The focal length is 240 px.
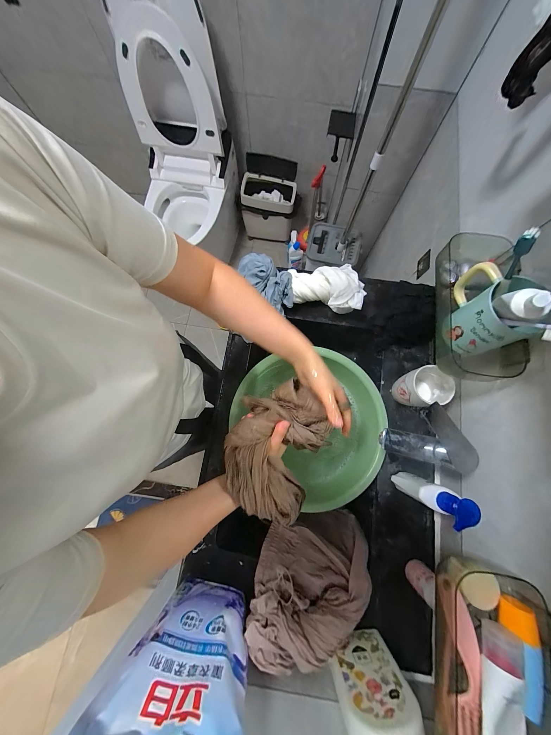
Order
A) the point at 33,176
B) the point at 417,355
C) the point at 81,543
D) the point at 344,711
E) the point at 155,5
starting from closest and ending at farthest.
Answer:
the point at 33,176 < the point at 81,543 < the point at 344,711 < the point at 417,355 < the point at 155,5

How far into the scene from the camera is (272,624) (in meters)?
0.40

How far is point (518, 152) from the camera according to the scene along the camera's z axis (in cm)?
44.2

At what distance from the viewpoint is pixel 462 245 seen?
44.5cm

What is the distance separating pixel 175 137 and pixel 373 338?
4.662 feet

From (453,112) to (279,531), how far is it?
1.20m

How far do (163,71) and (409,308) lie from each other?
1.34m

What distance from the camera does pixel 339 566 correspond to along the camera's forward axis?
0.46 meters

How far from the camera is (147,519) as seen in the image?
32.3cm

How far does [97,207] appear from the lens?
186mm

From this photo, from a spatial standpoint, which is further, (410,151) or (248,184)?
(248,184)

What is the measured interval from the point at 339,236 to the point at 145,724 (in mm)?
1396

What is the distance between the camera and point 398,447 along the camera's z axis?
398 millimetres

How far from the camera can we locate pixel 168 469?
81.9 centimetres

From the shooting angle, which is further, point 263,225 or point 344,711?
point 263,225

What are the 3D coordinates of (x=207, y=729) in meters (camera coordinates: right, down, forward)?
(-0.079, 0.420, 0.276)

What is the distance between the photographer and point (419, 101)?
28.29 inches

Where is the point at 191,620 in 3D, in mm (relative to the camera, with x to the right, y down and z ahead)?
(-138, 415, 390)

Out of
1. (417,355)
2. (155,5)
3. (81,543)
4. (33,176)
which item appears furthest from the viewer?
(155,5)

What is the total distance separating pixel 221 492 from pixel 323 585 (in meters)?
0.28

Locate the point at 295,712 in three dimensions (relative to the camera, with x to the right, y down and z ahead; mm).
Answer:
(29, 515, 355)

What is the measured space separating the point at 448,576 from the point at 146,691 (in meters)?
0.42
